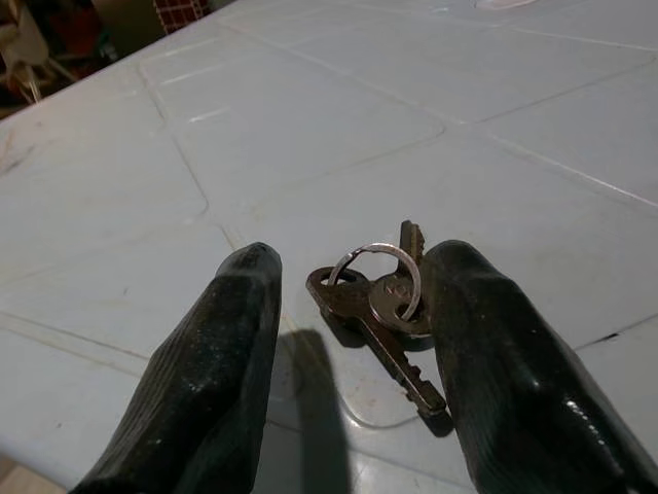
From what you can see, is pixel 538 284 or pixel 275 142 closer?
pixel 538 284

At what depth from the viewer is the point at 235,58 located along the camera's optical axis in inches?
14.30

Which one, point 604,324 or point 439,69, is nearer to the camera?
point 604,324

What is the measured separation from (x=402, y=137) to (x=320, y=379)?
127mm

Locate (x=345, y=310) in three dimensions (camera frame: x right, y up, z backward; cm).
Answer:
(0.5, -1.8, -11.0)

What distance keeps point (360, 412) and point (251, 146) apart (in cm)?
15.8

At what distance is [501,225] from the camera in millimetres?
133

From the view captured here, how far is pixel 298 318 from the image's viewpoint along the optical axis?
12.0 cm

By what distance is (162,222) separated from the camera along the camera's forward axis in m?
0.174

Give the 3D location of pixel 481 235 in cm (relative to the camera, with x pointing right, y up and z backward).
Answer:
(4.9, 0.2, -13.1)

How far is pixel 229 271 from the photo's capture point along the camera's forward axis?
80 millimetres

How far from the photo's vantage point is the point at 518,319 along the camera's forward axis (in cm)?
6.3

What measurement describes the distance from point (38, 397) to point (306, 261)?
8.5 cm

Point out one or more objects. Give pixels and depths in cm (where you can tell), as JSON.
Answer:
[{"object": "thin silver ring", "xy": [375, 280]}, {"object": "keys", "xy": [386, 310], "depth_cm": 10.5}]

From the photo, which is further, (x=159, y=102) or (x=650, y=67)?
(x=159, y=102)

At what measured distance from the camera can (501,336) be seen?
2.50 inches

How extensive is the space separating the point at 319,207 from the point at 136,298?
0.239ft

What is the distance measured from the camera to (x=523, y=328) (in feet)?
0.202
